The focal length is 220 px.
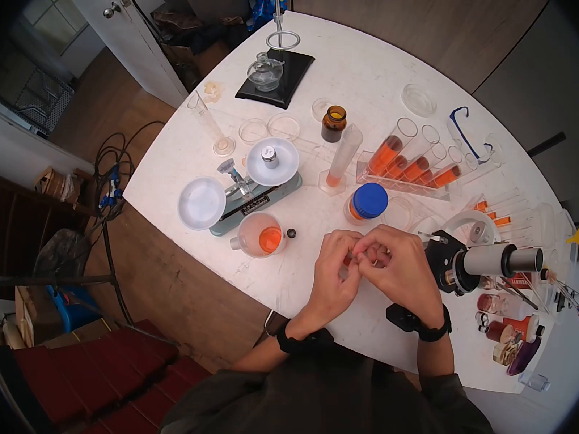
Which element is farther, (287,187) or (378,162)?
(287,187)

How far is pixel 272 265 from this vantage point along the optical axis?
1.280ft

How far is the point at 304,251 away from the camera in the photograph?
39.3 centimetres

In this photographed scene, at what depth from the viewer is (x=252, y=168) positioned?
0.327 metres

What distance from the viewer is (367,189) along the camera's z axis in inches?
11.93

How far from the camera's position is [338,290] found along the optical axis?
0.275 meters

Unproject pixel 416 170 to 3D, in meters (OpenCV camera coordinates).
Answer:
(0.218, -0.081, 0.332)

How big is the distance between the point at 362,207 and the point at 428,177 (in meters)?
0.181

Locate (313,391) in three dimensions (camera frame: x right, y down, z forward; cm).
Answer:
(3.3, 24.0, 23.3)

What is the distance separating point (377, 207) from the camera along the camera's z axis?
301 mm

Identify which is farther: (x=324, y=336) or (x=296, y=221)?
(x=296, y=221)

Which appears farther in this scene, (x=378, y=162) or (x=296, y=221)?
(x=296, y=221)

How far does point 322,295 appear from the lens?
28.3 cm

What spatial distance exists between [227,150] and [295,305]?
1.085 feet

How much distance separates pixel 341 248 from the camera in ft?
0.925

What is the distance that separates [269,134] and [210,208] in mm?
208

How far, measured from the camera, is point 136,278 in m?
1.115

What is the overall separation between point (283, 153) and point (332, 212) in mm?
145

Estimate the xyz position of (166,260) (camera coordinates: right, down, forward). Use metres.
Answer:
(-0.725, 0.257, 1.141)

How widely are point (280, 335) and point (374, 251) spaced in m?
0.198

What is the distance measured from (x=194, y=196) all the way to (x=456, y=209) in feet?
1.722
